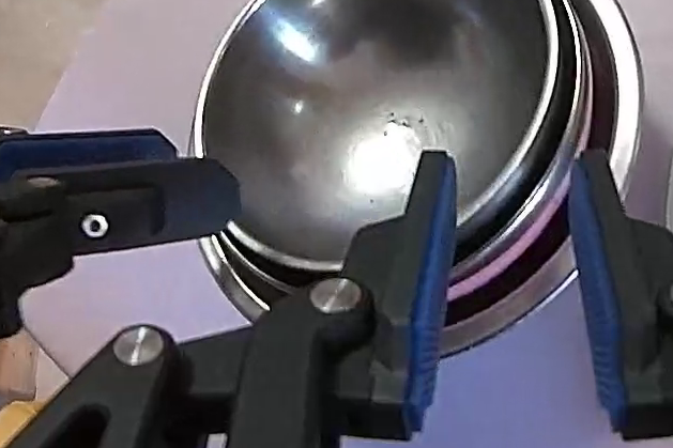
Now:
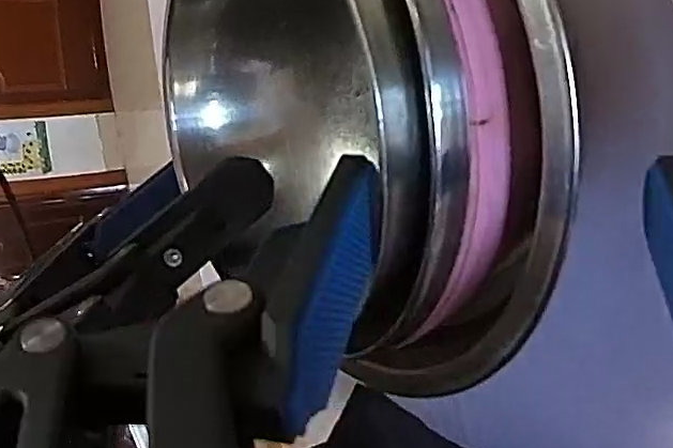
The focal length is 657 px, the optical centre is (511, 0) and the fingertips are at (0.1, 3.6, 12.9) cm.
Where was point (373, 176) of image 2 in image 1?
[453, 183]
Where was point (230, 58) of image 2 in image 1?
[353, 20]
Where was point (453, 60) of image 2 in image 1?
[567, 156]
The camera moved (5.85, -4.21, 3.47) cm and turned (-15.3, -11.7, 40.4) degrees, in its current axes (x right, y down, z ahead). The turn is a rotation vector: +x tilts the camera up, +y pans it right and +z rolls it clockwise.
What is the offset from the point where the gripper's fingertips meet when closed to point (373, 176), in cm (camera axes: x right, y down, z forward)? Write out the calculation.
Match in image 1: (453, 183)
Lens distortion: small
Corrected for the turn = (453, 183) rotated by (15.3, 11.7, -40.4) degrees = (649, -34)
Parallax in x = 649 - 373 = 276 px
Pixels from centre = 649 - 511 = 138 px
Depth = (focal length * move right - pixels from centre * move ahead) / parallax = (657 * 5.85 - 138 * 3.47) / 276 = (3843.45 - 478.86) / 276 = 3364.59 / 276 = 12.2 cm
Right of the camera: about -2.7 cm
Down from the camera: about 3.4 cm
Offset = (right, down, depth) - fingertips = (-2.7, 3.4, 12.2) - (0.1, 3.6, 12.9) = (-2.8, -0.2, -0.7) cm
Is that point where the fingertips would close? maybe
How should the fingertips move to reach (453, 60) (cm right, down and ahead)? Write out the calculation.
Match in image 1: (567, 156)
Lens distortion: small
Corrected for the turn = (567, 156) rotated by (15.3, 11.7, -40.4) degrees = (726, -128)
Parallax in x = 726 - 453 = 273 px
Pixels from centre = 726 - 511 = 215 px
Depth = (focal length * move right - pixels from centre * move ahead) / parallax = (657 * 5.85 - 215 * 3.47) / 273 = (3843.45 - 746.05) / 273 = 3097.4 / 273 = 11.3 cm
Right of the camera = (x - centre x) * depth / focal length = (453 - 511) * 11.3 / 657 = -1.0 cm
Down from the camera = (y - centre y) * depth / focal length = (60 - 0) * 11.3 / 657 = 1.0 cm
Offset = (right, down, depth) - fingertips = (-1.0, 1.0, 11.3) - (0.1, 3.6, 12.9) = (-1.1, -2.6, -1.6) cm
Is that point where the fingertips would close? no
